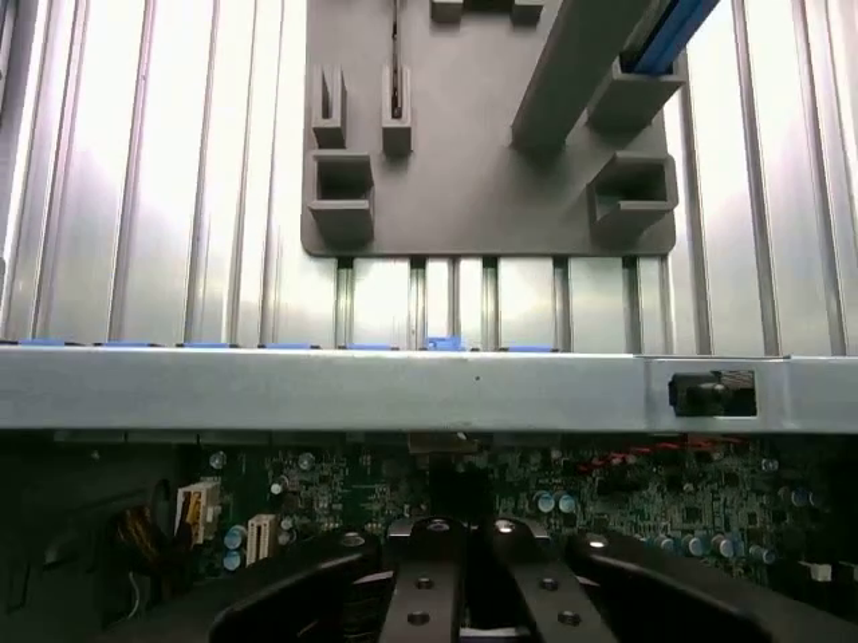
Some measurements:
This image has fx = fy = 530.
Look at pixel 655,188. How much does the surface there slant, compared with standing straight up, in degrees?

12

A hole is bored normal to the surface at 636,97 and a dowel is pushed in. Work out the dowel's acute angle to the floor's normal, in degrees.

85

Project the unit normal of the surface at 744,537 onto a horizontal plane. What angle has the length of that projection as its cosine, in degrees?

88

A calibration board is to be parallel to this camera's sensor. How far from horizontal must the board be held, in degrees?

11

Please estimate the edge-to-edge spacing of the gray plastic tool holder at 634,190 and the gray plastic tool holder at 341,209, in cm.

11.5

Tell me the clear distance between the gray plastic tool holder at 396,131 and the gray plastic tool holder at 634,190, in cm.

9.9

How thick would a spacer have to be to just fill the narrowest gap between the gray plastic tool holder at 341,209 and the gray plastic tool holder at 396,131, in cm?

2.3

